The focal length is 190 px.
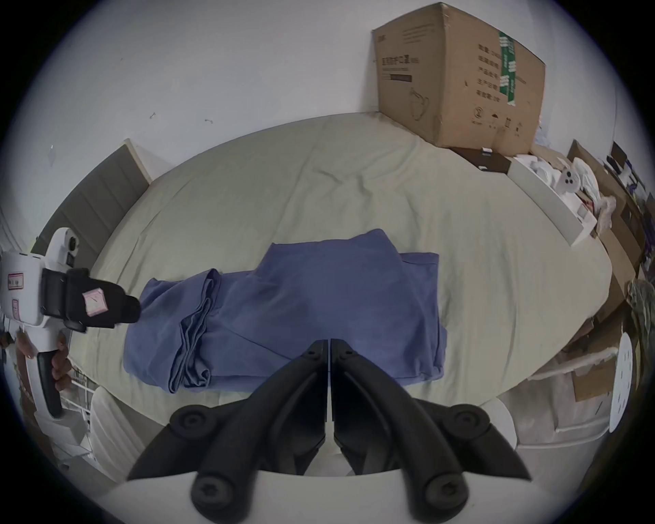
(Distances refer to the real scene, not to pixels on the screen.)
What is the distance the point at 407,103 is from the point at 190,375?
0.956 metres

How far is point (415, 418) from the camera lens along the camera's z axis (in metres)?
0.043

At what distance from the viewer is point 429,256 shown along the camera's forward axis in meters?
0.222

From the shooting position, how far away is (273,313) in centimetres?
19.4

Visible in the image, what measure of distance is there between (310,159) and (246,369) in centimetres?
47.9

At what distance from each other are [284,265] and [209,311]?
0.117 m

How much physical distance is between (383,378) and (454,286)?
19.6cm

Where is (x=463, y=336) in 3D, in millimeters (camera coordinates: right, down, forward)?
(150, 82, 168)

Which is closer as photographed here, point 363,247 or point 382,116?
point 363,247

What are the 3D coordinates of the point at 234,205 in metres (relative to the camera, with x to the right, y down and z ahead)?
(-0.202, -0.124, 0.380)

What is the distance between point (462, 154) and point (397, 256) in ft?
1.643

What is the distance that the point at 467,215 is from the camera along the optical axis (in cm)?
27.5

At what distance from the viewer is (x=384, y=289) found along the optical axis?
7.23 inches

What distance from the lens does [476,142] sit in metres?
0.442

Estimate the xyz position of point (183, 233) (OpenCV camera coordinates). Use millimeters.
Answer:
(-329, -66, 359)

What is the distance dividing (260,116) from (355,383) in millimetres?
1162

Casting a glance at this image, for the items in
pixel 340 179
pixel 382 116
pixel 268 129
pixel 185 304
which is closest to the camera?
pixel 185 304

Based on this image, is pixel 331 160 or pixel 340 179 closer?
pixel 340 179

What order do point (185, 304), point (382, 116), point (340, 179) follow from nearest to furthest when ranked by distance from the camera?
point (185, 304), point (340, 179), point (382, 116)

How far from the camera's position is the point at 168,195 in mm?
542

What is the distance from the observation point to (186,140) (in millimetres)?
784

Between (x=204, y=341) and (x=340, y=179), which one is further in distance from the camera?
(x=340, y=179)

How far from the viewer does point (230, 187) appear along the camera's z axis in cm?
44.4
